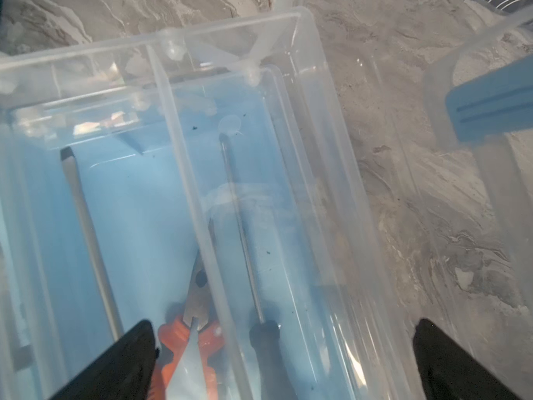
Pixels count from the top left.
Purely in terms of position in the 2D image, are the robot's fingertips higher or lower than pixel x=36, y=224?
lower
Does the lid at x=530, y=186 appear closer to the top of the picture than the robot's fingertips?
yes
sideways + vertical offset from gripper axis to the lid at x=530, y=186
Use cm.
right: 28.6, then down: 4.7
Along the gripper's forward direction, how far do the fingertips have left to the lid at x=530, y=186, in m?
0.218
